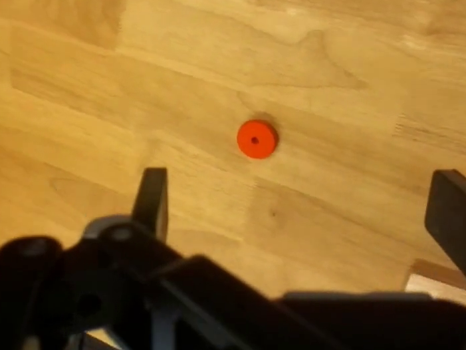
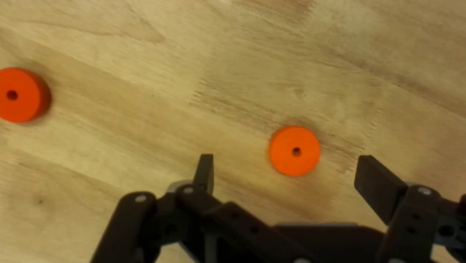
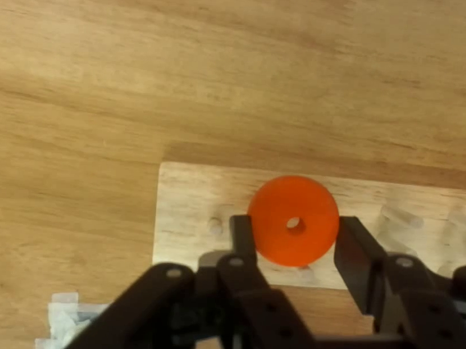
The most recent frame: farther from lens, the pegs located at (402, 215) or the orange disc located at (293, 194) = pegs
